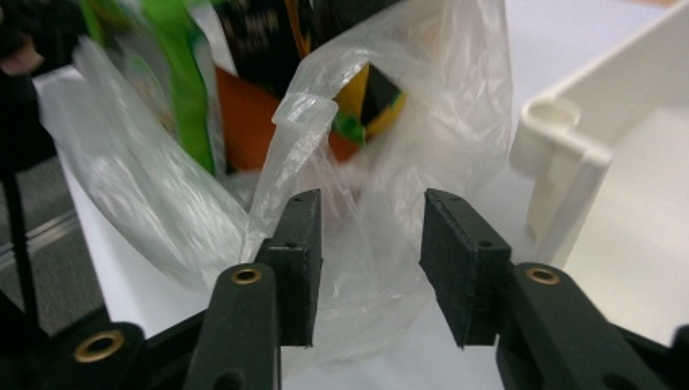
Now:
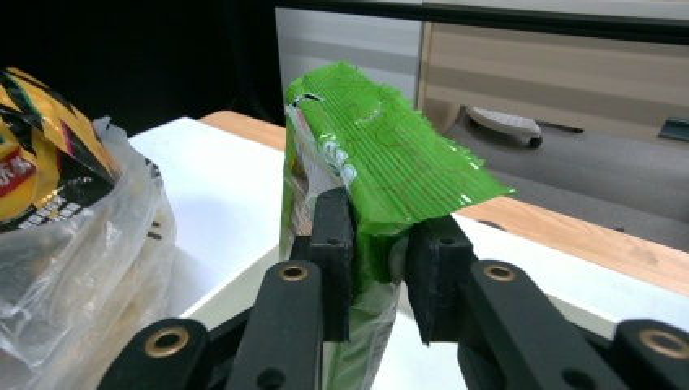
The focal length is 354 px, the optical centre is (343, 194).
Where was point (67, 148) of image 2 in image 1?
out of view
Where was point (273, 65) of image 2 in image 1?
out of view
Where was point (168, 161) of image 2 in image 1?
out of view
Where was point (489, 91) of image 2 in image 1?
out of view
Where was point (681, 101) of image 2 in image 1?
out of view
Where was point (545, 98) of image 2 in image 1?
out of view
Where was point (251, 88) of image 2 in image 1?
out of view
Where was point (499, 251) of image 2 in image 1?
out of view
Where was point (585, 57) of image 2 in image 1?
out of view
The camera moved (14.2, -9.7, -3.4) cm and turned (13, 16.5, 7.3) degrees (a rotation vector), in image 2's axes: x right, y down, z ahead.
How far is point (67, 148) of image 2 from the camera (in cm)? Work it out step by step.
In image 1: out of view, so can't triangulate
Depth by eye ≈ 21.8 cm
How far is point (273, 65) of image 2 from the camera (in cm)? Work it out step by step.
In image 1: out of view, so can't triangulate
Depth by eye ≈ 145.4 cm
